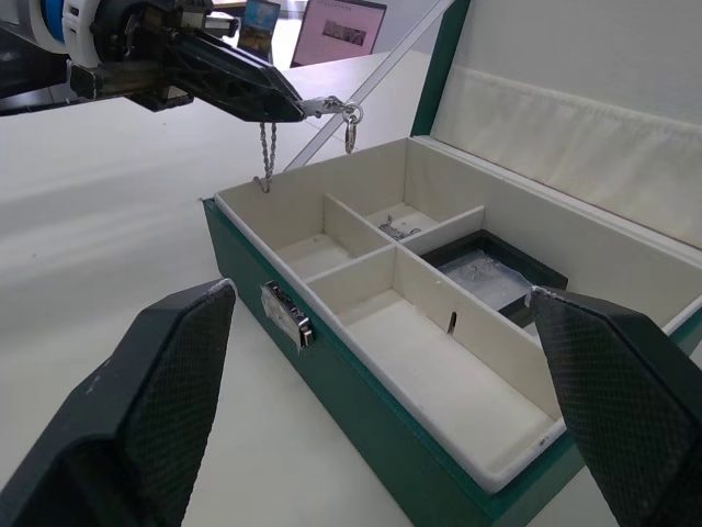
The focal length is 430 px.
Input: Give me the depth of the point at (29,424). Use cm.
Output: 20.5 cm.
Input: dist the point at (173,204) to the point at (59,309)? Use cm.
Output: 13.5 cm.
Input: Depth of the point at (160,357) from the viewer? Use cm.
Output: 6.4 cm.
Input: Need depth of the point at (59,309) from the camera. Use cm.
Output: 26.9 cm.
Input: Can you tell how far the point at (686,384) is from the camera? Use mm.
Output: 61 mm.
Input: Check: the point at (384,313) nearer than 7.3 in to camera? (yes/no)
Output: No.
